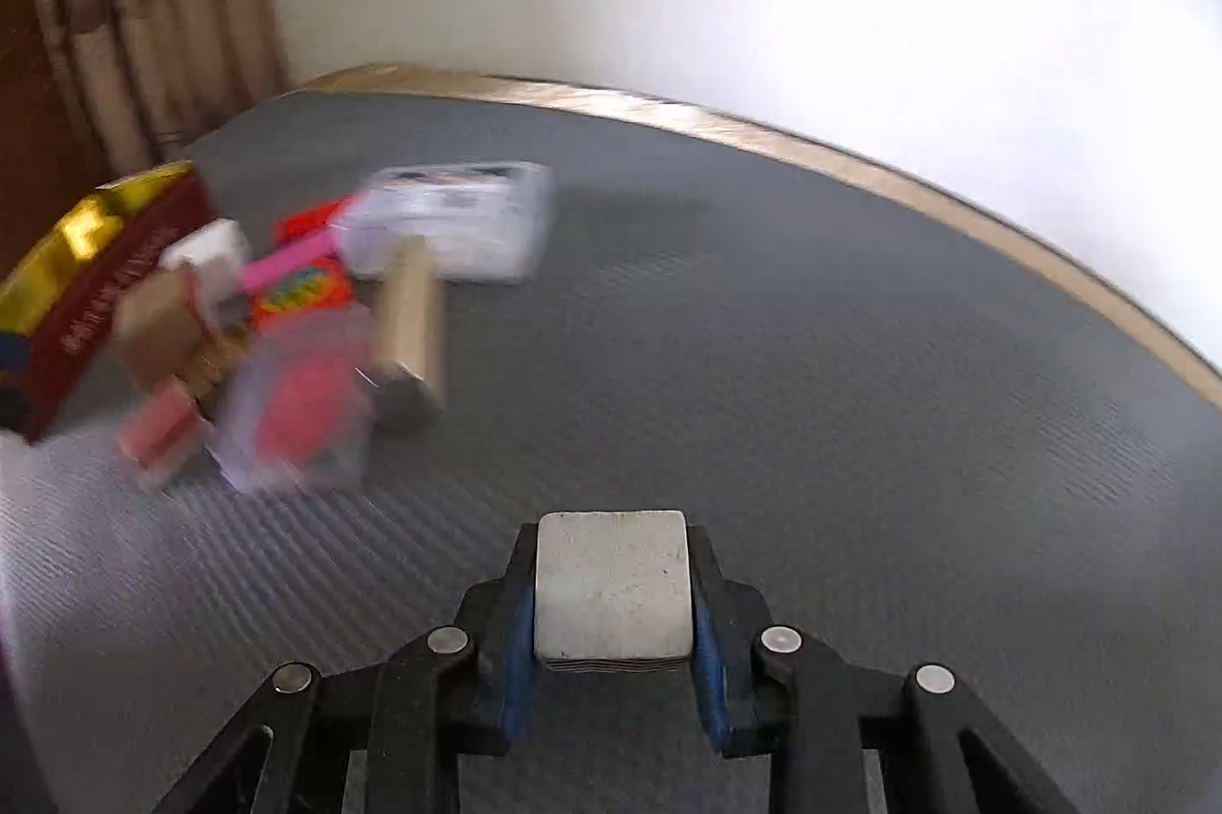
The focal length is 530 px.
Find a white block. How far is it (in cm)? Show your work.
Location: (612, 575)
Opposite edges: (535, 591), (689, 588)
Size in pixels = sqrt((689 - 535)^2 + (591 - 588)^2) = 154 px
Physical size: about 2.9 cm
Depth = focal length * physical size / size in pixels = 530 * 2.9 / 154 = 10.0 cm
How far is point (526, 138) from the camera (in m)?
0.340
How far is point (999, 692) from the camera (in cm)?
11.1
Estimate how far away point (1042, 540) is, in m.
0.141
